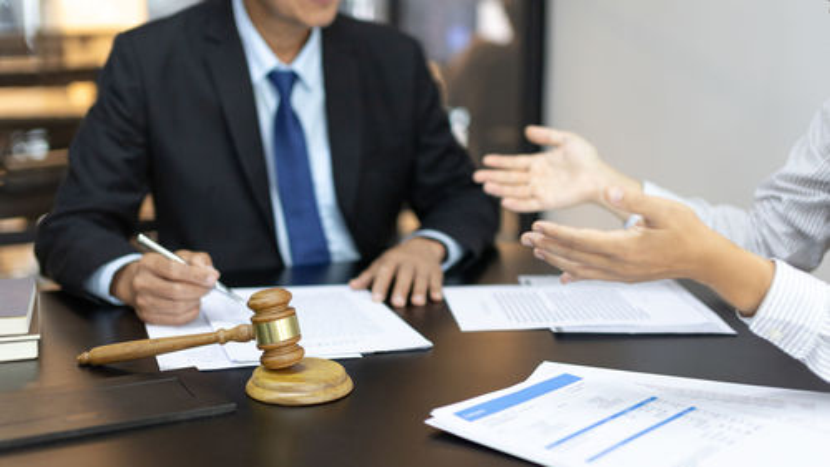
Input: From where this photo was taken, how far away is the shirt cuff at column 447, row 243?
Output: 163.1 centimeters
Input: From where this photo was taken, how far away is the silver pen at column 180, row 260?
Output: 131.1 centimeters
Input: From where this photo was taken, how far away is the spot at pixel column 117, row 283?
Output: 140.8 centimeters
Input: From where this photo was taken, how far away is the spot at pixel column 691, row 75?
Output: 216.3 centimeters
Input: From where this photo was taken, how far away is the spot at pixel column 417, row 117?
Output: 188.3 centimeters
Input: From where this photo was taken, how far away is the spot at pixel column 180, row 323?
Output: 132.3 centimeters
